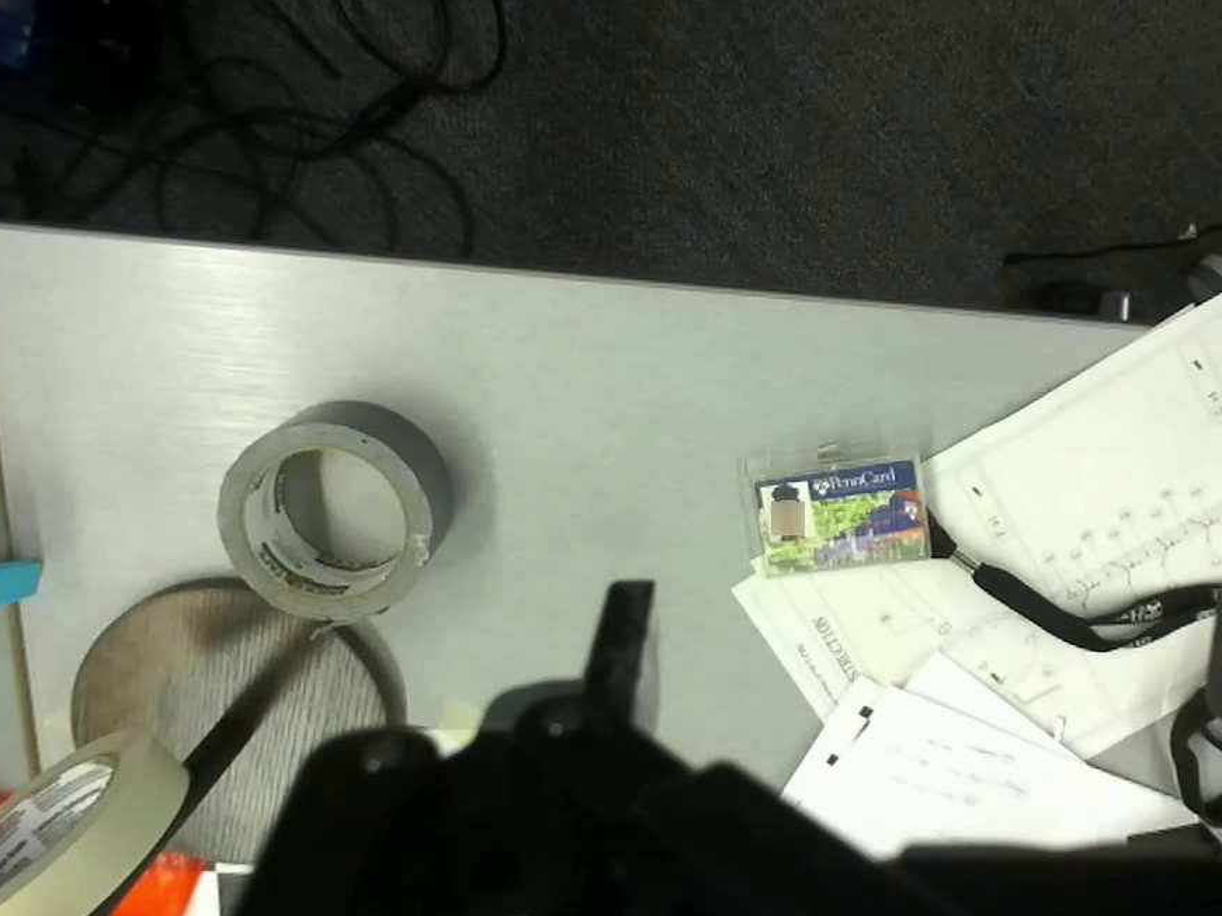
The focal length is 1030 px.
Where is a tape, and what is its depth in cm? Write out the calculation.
Position in the image: (318, 587)
Opposite edges: (272, 604), (393, 413)
Size in pixels = sqrt((393 - 272)^2 + (604 - 413)^2) = 226 px
Actual size: about 11.1 cm
Distance = focal length * actual size / size in pixels = 1030 * 11.1 / 226 = 50.6 cm
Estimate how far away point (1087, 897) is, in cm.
9.1
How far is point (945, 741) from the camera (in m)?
0.608
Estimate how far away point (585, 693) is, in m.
0.124
